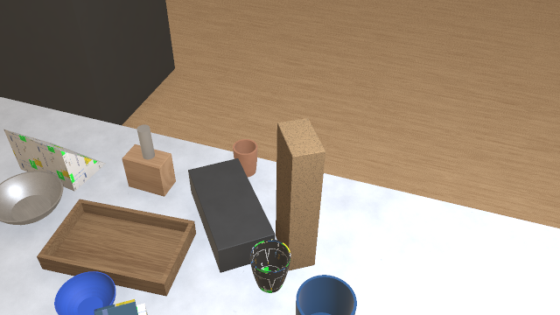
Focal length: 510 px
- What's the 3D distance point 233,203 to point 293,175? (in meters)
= 0.206
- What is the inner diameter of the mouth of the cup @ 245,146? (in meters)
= 0.041
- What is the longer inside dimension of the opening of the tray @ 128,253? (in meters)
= 0.201
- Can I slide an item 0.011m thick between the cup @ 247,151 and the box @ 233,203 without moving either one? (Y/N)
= N
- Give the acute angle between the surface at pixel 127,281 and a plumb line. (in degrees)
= 0
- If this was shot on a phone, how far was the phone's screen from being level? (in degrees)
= 49
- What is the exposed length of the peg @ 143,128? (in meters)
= 0.063
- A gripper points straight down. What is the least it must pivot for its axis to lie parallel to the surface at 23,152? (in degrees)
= 0
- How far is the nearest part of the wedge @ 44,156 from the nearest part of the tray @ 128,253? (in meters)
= 0.059
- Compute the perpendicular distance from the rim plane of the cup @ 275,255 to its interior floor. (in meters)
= 0.066
